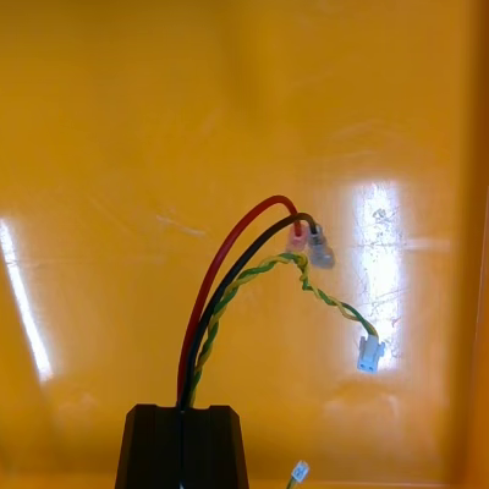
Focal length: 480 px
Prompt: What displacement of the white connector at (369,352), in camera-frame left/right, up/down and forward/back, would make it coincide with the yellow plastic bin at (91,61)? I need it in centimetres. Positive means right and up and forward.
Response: -13, 14, -3

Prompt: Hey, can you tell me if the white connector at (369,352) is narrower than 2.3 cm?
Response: Yes

